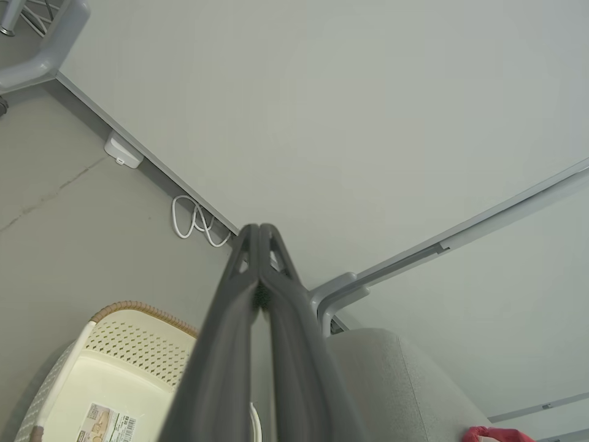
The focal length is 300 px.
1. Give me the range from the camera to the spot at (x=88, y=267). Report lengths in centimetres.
about 53.8 cm
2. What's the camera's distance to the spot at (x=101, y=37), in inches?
about 22.7 in
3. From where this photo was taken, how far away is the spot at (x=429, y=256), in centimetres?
about 91.1 cm
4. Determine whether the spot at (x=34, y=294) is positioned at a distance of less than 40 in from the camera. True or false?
true
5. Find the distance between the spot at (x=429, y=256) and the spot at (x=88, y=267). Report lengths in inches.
about 34.2 in
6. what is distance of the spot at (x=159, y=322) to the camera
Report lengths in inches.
about 17.6 in
